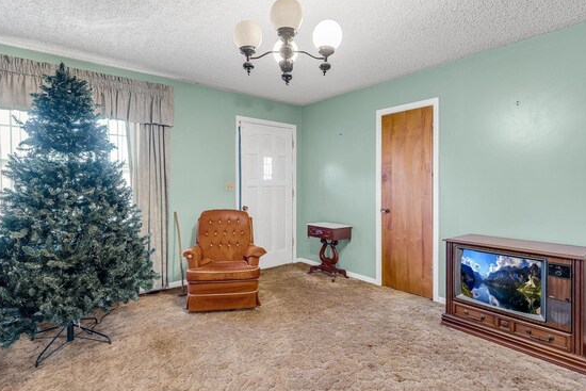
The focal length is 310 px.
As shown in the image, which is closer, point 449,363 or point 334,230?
point 449,363

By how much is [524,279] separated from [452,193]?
114 centimetres

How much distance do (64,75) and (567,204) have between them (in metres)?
4.21

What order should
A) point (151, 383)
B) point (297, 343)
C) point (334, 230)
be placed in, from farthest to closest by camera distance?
point (334, 230), point (297, 343), point (151, 383)

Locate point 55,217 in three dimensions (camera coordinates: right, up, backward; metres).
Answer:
(-1.76, -0.16, -2.24)

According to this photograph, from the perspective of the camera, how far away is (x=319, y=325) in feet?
9.75

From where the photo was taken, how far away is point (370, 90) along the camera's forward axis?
4.24 metres

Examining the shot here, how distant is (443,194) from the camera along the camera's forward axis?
358cm

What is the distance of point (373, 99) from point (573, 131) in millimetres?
2086

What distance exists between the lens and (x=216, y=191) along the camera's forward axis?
171 inches

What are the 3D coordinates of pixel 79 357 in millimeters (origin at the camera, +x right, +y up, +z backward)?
(-1631, -1232, -2350)

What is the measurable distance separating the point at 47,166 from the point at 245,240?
2208mm

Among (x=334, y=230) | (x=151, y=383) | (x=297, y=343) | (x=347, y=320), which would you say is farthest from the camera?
(x=334, y=230)

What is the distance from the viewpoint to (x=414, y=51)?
10.4 ft

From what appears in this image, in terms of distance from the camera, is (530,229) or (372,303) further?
(372,303)

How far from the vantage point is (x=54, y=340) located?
8.38 feet

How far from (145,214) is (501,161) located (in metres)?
3.82

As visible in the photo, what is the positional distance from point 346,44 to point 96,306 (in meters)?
3.12

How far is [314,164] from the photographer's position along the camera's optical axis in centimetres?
514

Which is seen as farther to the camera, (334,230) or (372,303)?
(334,230)

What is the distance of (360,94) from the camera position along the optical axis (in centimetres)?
437

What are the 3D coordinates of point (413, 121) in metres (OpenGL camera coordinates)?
(1.44, 0.88, -3.80)

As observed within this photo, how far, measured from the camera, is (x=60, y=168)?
7.36 feet
